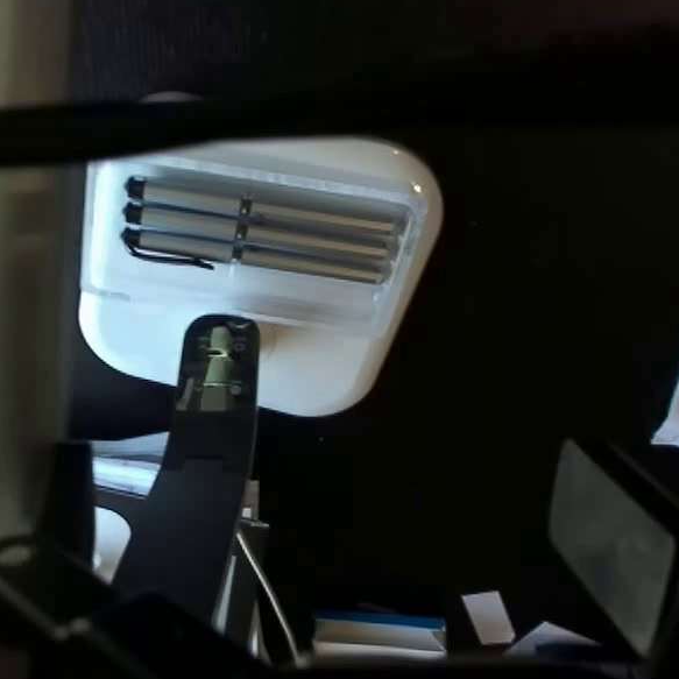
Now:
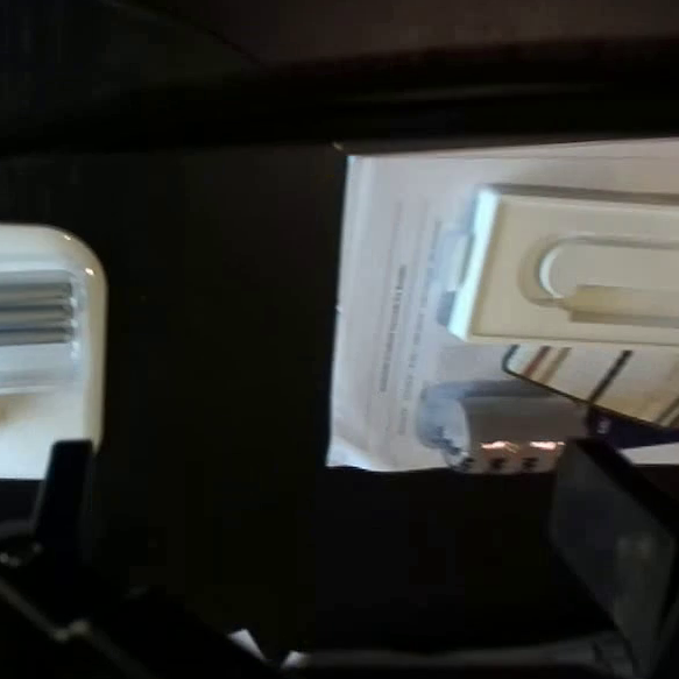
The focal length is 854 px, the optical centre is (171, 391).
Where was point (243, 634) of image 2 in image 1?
[492, 598]
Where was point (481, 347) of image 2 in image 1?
out of view
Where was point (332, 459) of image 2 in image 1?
[660, 436]
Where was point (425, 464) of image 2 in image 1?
out of view
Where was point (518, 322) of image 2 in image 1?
out of view
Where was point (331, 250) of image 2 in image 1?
out of view
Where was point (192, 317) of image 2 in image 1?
[531, 253]
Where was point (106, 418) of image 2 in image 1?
[394, 355]
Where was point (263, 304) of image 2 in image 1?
[628, 248]
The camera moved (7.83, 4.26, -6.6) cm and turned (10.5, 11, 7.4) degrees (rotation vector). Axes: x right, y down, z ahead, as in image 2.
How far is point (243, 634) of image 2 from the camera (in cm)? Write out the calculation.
In image 1: (492, 598)
Lens distortion: small
Corrected for the turn = (492, 598) rotated by (-10.5, -11, -7.4) degrees = (362, 722)
Parallax in x = 362 - 243 = 119 px
Pixels from centre = 362 - 171 = 191 px
Depth = (focal length × move right - pixels from centre × move ahead) / parallax = (854 × 7.83 - 191 × (-6.6)) / 119 = (6686.82 - (-1260.6)) / 119 = 7947.42 / 119 = 66.8 cm
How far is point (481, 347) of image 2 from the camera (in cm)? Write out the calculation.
In image 1: out of view, so can't triangulate
Depth by eye ≈ 55.8 cm
